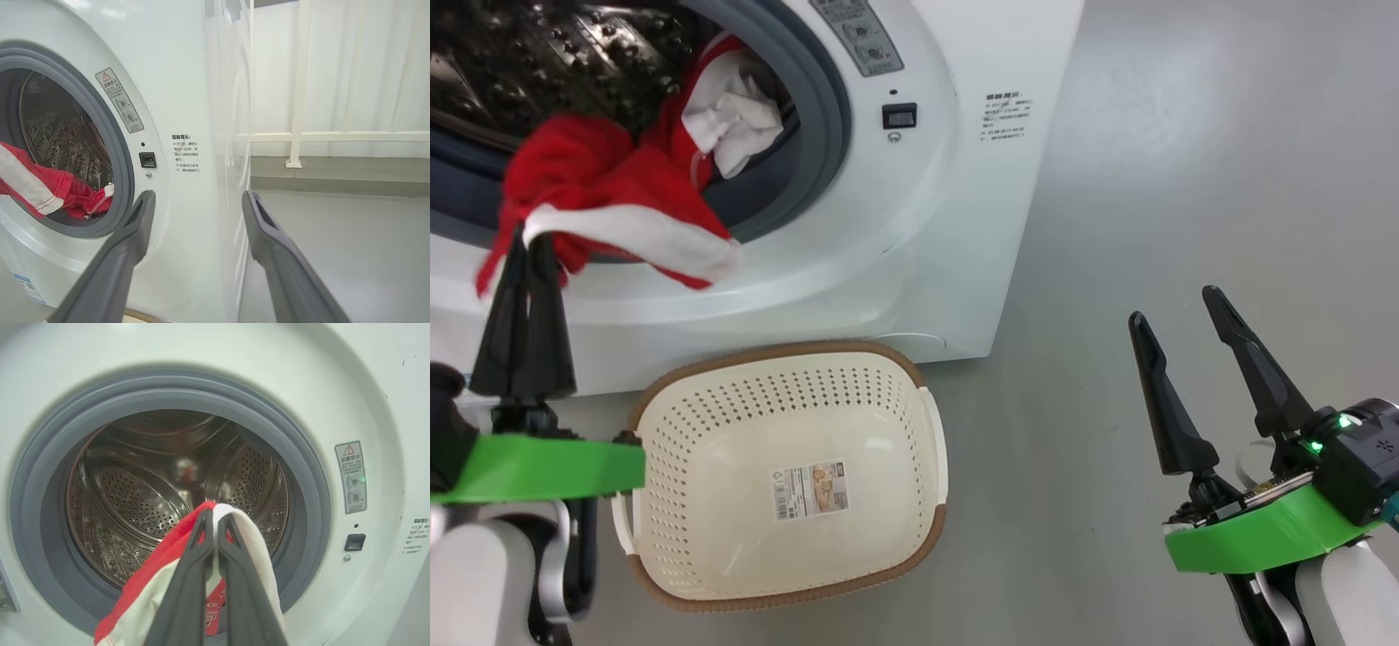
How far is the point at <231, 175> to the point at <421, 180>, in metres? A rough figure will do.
Roughly 1.04 meters.
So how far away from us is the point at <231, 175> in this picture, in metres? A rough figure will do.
Roughly 0.34 meters from the viewpoint.
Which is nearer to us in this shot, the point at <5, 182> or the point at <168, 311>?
That would be the point at <5, 182>.
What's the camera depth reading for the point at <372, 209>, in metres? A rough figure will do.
0.92 meters.
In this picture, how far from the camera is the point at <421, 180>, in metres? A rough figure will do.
0.97 meters.
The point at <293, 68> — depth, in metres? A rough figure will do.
That's 1.04 meters.
